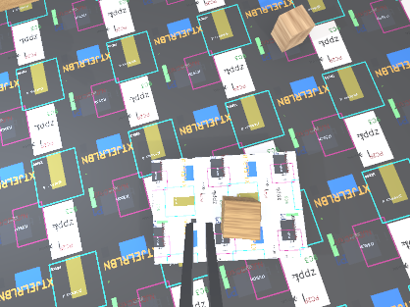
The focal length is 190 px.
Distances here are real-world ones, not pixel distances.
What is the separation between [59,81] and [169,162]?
0.852 ft

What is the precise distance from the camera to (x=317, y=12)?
335mm

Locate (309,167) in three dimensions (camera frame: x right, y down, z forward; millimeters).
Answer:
(169, 20, 312)

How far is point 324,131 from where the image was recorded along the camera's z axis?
0.32 m

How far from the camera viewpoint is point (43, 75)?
0.33 metres

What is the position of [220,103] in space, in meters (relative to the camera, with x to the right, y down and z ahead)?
(0.025, -0.088, 0.322)

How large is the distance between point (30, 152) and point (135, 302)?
304 mm

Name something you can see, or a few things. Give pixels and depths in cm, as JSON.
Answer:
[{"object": "book", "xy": [202, 203], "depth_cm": 27.7}, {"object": "cube", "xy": [293, 27], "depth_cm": 29.0}, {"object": "block", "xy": [240, 218], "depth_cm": 23.2}]

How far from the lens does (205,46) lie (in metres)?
0.33

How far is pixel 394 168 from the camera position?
0.31 meters

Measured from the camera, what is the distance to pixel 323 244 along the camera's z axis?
0.988 feet

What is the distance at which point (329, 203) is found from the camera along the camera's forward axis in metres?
0.31

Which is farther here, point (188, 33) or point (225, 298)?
point (188, 33)

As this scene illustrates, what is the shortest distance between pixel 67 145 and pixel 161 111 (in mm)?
173

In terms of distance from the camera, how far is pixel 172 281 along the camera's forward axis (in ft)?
0.98

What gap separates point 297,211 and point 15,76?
1.749ft
